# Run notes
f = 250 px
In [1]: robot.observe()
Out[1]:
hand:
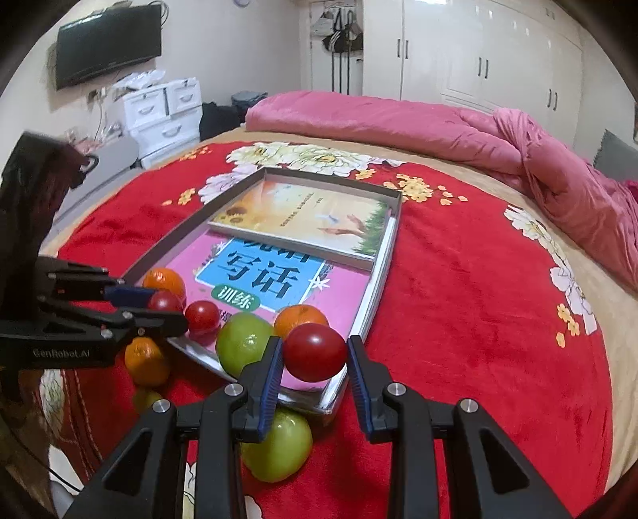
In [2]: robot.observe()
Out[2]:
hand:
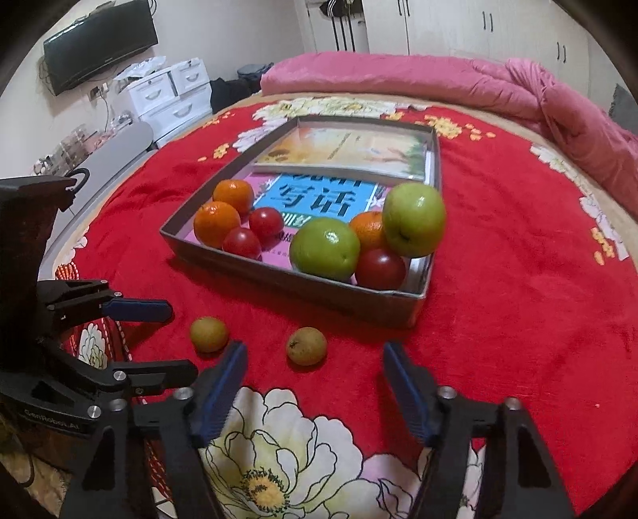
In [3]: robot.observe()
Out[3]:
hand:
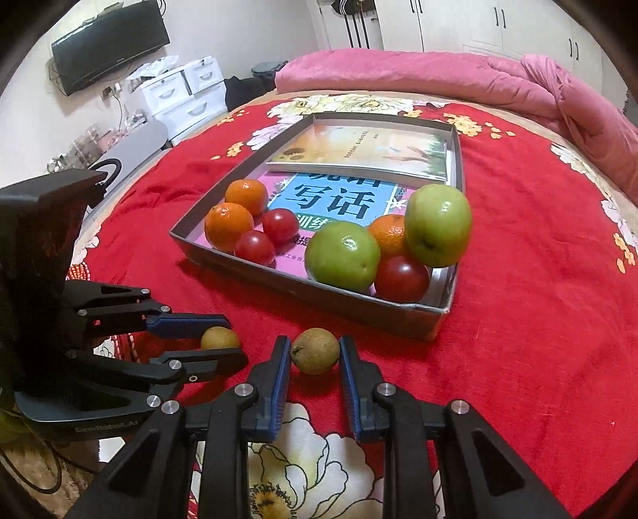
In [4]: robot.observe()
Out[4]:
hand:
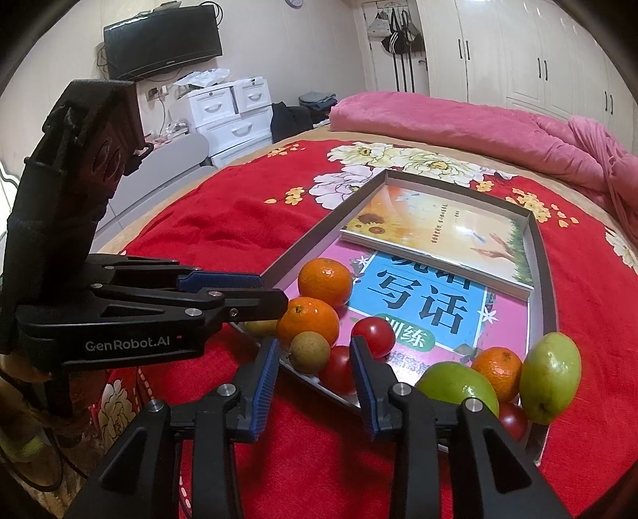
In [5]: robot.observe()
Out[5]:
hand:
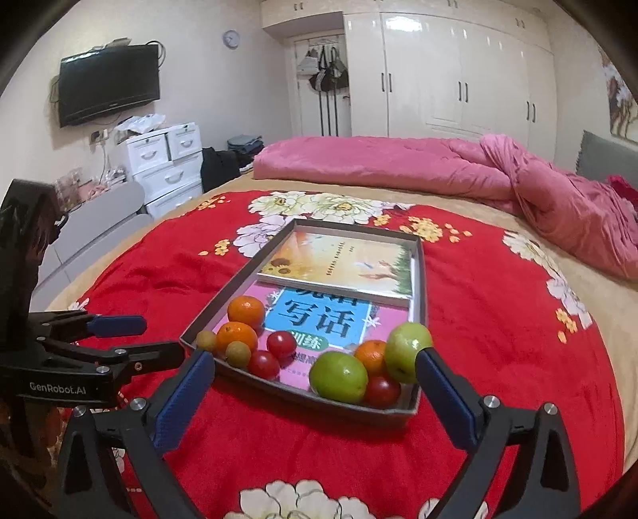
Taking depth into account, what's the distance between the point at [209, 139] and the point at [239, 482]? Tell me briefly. Estimated: 2357 mm.
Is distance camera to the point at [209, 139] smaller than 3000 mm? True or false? true
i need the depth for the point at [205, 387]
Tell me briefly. Looks like 95 mm.
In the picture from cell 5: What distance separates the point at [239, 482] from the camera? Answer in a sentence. It's roughly 133 mm from the lens.
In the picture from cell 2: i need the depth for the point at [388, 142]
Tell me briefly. About 282 mm from the camera.
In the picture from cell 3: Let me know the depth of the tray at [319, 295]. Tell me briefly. 137 mm, roughly.
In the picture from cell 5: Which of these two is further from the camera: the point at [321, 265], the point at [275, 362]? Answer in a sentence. I think the point at [321, 265].
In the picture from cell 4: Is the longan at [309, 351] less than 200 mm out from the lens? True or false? true
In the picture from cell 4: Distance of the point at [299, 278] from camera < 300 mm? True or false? true
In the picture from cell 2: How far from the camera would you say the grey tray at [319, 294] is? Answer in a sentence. Its depth is about 147 mm.
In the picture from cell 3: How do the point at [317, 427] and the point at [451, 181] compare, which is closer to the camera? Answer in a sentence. The point at [317, 427] is nearer the lens.
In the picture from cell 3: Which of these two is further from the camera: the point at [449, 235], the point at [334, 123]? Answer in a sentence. The point at [334, 123] is further.
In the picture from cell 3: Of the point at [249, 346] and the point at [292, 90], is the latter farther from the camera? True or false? true
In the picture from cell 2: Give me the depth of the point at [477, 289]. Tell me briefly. Around 144 mm.
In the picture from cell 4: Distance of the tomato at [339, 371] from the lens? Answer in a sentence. The tomato at [339, 371] sits about 128 mm away.
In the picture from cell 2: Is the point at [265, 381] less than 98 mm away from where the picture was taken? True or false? false
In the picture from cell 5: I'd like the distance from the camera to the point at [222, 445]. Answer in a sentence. It's 158 mm away.
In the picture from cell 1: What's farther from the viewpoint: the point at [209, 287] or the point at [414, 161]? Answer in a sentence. The point at [414, 161] lies farther out.
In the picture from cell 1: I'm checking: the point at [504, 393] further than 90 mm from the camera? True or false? true
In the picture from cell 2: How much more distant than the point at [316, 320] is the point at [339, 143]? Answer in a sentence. Depth difference is 132 mm.
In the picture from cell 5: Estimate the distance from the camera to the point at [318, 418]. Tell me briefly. About 181 mm from the camera.
